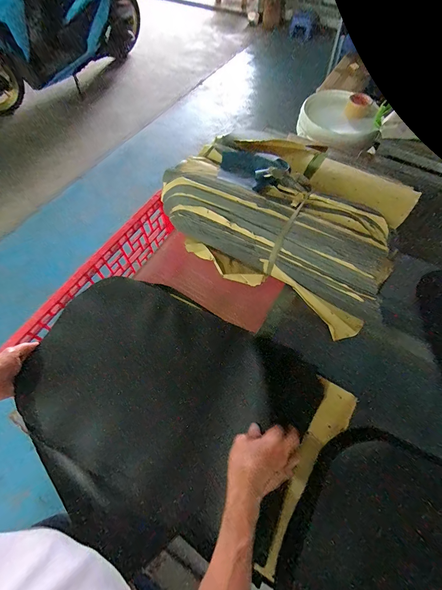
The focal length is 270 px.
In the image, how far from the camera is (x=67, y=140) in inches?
66.36

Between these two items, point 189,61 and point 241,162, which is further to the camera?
point 189,61

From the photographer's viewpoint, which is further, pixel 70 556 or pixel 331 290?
pixel 331 290

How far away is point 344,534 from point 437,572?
0.456 ft

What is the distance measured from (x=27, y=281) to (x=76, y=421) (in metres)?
1.428

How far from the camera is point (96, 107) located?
1673 millimetres

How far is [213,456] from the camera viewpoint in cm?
52.5

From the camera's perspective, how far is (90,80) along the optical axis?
201.7cm

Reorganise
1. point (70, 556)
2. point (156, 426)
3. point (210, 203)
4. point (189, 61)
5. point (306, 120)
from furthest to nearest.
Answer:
point (189, 61) > point (306, 120) > point (210, 203) > point (156, 426) > point (70, 556)

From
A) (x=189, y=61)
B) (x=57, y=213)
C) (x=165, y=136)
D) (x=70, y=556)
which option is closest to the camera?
(x=70, y=556)

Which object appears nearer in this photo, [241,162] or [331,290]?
[331,290]

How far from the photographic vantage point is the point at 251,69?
2.229 m

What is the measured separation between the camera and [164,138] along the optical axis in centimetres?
176.9

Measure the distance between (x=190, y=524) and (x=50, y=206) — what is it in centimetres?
164.3

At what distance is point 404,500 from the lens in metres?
0.508

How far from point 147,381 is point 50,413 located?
17.9 cm

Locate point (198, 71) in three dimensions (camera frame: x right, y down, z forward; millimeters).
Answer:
(-171, -1689, 2070)

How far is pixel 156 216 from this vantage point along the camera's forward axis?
1.031 metres

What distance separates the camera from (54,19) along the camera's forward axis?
165.4cm

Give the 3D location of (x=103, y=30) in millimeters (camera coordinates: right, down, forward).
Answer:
(-770, -1728, 1789)

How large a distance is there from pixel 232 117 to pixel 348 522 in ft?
7.386

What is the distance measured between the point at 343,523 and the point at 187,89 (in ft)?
7.888

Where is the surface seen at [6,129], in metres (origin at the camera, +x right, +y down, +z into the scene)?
(-1.569, -1.206, 1.997)
